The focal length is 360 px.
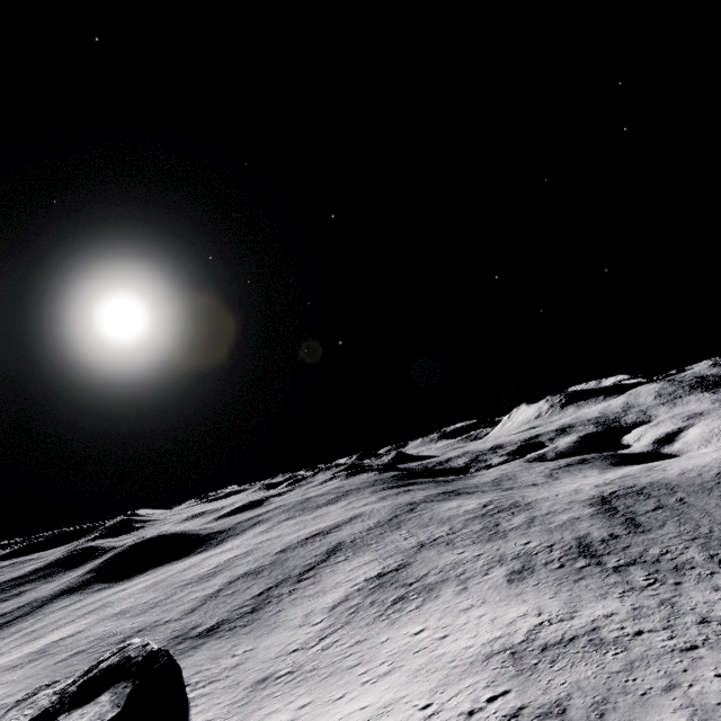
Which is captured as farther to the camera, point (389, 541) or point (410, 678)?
point (389, 541)

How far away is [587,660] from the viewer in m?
18.3

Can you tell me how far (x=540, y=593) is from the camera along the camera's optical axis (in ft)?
95.3

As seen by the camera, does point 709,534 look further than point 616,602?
Yes

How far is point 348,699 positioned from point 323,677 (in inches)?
236

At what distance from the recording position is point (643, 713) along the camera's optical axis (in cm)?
1411

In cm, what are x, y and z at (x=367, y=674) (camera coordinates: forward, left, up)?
(2427, -49, -2112)

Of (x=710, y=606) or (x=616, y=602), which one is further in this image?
(x=616, y=602)

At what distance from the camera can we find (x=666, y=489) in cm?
4719

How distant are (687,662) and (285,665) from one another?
29.5 meters

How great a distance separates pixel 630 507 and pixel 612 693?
36489mm

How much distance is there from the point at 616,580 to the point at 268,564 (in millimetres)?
59091

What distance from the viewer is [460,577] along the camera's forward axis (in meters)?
37.6

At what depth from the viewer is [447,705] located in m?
17.6

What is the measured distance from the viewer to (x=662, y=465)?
6366 cm

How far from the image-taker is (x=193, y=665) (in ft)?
127

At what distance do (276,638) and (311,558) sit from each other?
26.0 meters

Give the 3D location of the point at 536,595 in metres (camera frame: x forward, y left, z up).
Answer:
(28.80, -14.08, -18.76)

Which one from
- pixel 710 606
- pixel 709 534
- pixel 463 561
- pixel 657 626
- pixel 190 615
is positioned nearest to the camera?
pixel 657 626

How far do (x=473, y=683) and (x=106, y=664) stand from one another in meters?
33.5

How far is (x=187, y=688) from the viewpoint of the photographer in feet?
111

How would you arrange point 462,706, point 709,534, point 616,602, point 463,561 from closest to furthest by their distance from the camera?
point 462,706 < point 616,602 < point 709,534 < point 463,561

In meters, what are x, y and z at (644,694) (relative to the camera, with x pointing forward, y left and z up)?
(15.13, -11.94, -14.02)
